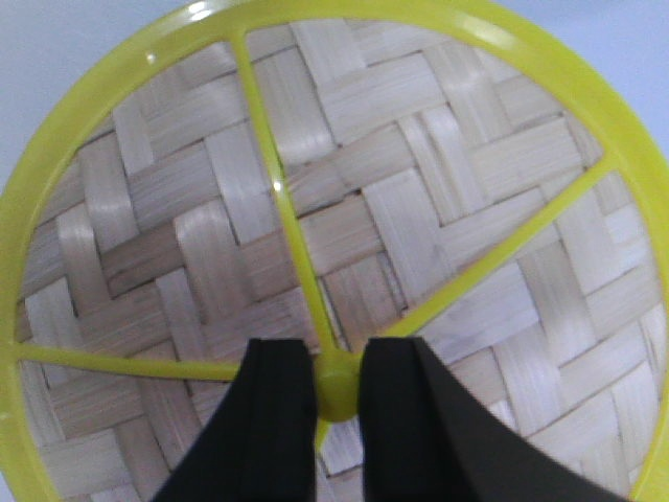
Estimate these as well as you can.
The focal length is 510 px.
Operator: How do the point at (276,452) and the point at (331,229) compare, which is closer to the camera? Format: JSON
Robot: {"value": "point at (276,452)"}
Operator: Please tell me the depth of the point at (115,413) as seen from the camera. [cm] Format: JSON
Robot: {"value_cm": 13.5}
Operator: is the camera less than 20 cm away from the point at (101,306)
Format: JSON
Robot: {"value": true}
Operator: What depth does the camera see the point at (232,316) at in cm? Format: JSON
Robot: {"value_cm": 13.6}
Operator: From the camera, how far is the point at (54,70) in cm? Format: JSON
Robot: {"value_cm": 21.9}
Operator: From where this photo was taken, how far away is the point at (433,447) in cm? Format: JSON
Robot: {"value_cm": 8.5}
